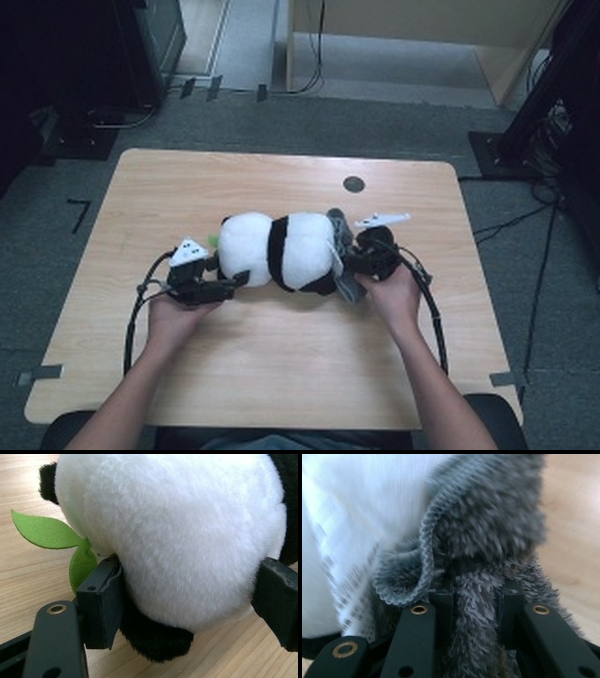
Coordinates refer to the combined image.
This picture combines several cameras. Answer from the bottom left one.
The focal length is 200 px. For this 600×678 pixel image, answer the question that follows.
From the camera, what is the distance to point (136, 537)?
9.3 cm

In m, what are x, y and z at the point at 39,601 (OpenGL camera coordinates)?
(-0.071, -0.023, -0.137)

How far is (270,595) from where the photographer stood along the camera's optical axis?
79 millimetres

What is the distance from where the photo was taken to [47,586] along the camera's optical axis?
144 mm

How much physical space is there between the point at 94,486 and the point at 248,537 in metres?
0.076

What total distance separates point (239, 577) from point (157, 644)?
51mm

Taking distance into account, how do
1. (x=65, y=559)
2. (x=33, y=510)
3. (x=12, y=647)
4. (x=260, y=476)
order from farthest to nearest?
1. (x=33, y=510)
2. (x=65, y=559)
3. (x=260, y=476)
4. (x=12, y=647)

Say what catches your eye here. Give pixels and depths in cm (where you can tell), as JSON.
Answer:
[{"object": "green felt leaf", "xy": [45, 531]}, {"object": "white fur", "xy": [180, 533], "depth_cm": 8.8}]

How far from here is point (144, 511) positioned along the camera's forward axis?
8.8 centimetres

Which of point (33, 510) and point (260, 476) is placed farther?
point (33, 510)

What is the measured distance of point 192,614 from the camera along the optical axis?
0.319 feet

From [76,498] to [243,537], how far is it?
79 millimetres

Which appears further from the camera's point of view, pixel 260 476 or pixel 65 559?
pixel 65 559

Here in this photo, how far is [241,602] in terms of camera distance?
0.287 ft

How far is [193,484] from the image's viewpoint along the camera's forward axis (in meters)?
0.086

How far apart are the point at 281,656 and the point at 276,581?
3.93 inches

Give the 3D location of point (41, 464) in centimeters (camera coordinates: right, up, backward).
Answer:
(-12.0, 11.4, -23.6)

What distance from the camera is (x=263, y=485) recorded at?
9.1 cm
